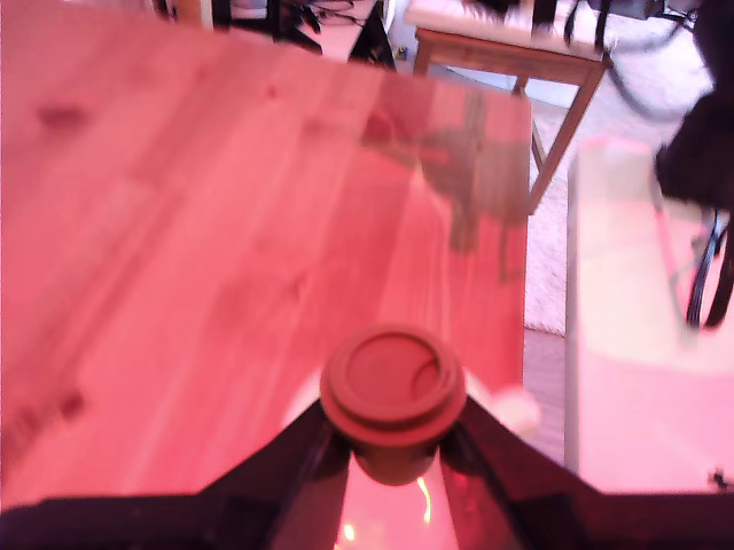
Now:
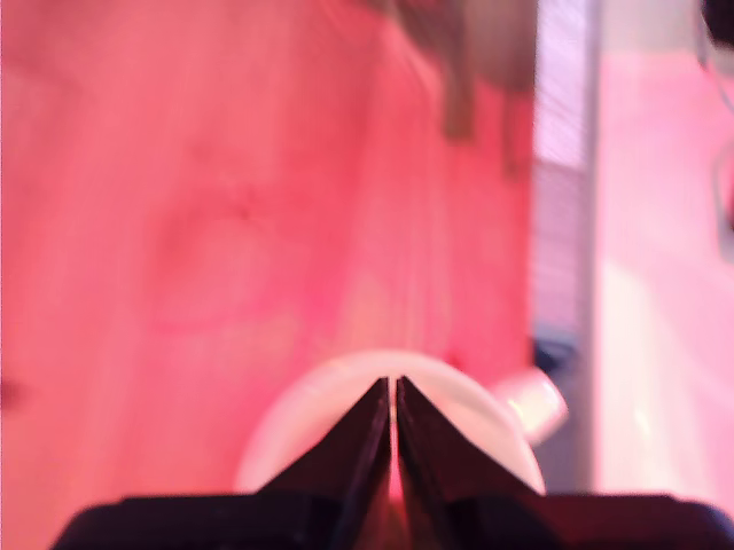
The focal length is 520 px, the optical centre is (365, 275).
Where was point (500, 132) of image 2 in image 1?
[499, 249]
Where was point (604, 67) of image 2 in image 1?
[581, 210]
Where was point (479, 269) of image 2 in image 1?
[482, 346]
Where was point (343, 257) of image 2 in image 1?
[369, 327]
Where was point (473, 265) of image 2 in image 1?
[476, 342]
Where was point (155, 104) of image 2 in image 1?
[237, 214]
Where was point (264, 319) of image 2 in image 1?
[301, 368]
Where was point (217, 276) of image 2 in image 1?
[267, 333]
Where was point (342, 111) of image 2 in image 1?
[375, 227]
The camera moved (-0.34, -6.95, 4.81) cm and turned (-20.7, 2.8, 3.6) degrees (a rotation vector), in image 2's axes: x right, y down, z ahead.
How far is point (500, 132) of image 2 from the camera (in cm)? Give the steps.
Match in image 1: (499, 249)
Lens distortion: small
With the camera's turn undone = (499, 249) rotated by (20.7, -2.8, -3.6) degrees = (475, 41)
Shift in y = 41 - 132 = -91 px
Pixels from centre = 41 - 275 = -234 px
Depth = (focal length * move down - pixels from centre * move ahead) / shift = (520 * (-6.95) - (-234) * 4.81) / (-91) = (-3614 - (-1125.54)) / (-91) = -2488.46 / (-91) = 27.3 cm
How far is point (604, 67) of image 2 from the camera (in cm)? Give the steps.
Match in image 1: (581, 210)
Lens distortion: small
With the camera's turn undone = (581, 210) rotated by (20.7, -2.8, -3.6) degrees = (565, -11)
Shift in y = -11 - 67 = -78 px
Pixels from centre = -11 - 275 = -286 px
Depth = (focal length * move down - pixels from centre * move ahead) / shift = (520 * (-6.95) - (-286) * 4.81) / (-78) = (-3614 - (-1375.66)) / (-78) = -2238.34 / (-78) = 28.7 cm
